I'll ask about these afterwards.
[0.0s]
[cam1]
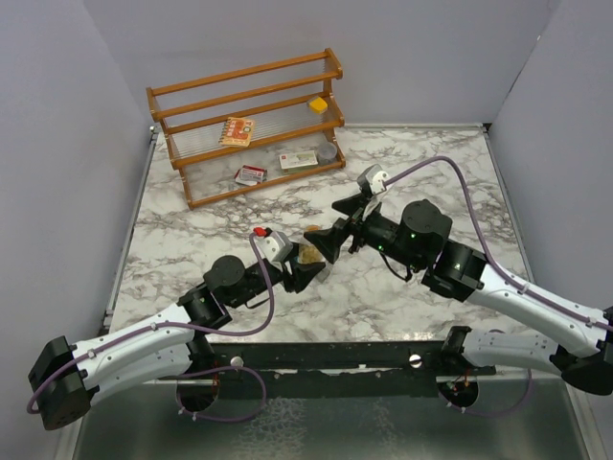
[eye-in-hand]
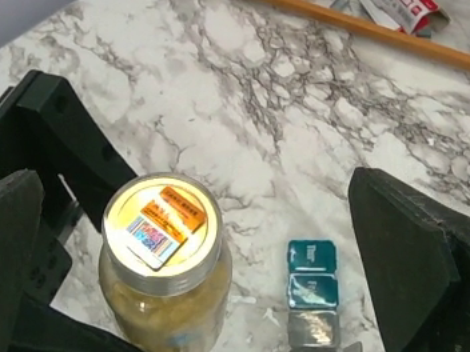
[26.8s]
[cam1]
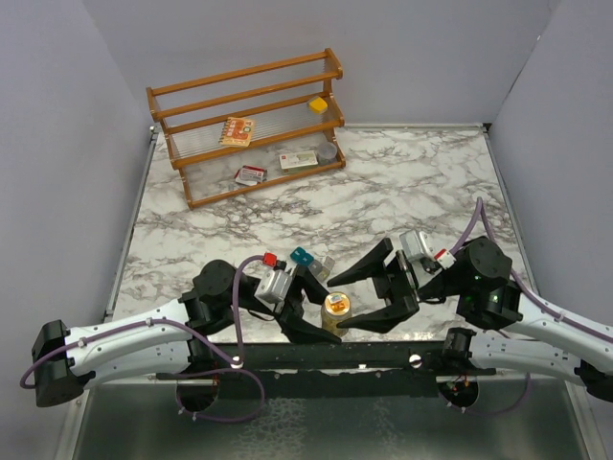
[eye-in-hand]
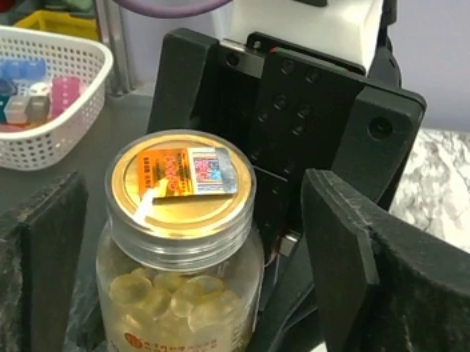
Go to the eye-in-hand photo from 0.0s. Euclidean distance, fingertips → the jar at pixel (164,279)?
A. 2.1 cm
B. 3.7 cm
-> B. 3.7 cm
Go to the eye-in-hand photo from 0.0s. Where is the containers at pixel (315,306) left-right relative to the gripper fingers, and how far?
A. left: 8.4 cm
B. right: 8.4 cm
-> B. right: 8.4 cm
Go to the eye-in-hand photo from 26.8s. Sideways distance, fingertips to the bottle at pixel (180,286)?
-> Left: 0.3 cm.
